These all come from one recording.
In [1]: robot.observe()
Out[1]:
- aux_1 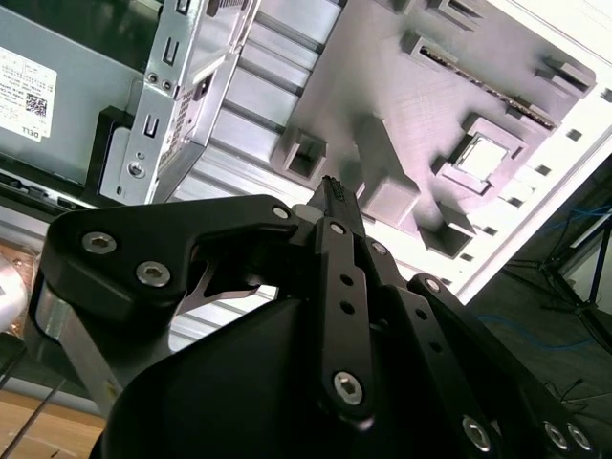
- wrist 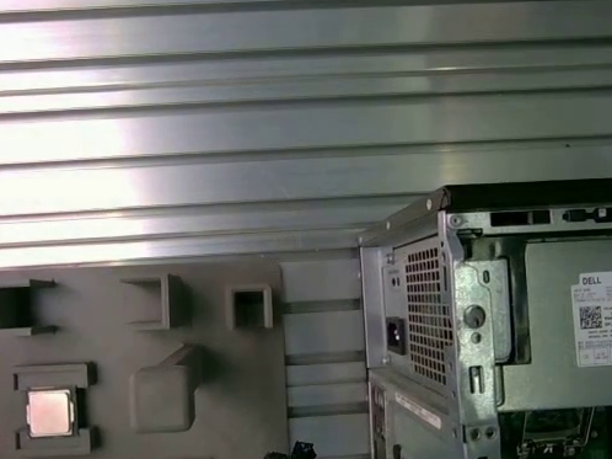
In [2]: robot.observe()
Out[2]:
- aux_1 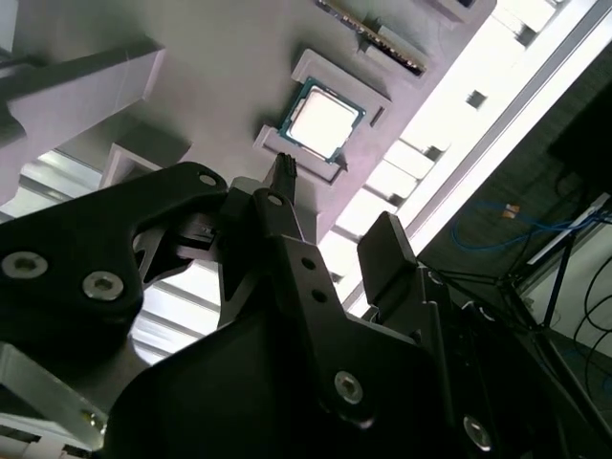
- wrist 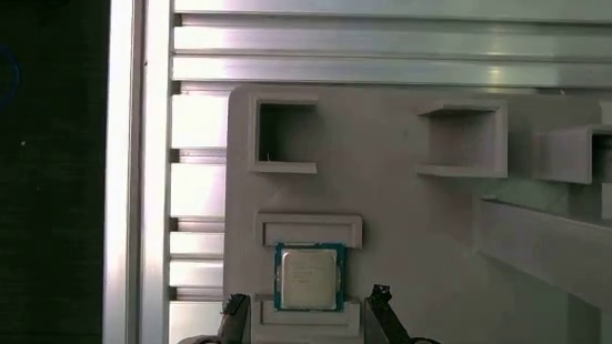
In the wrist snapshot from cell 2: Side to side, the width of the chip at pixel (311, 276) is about 1.5 inches.
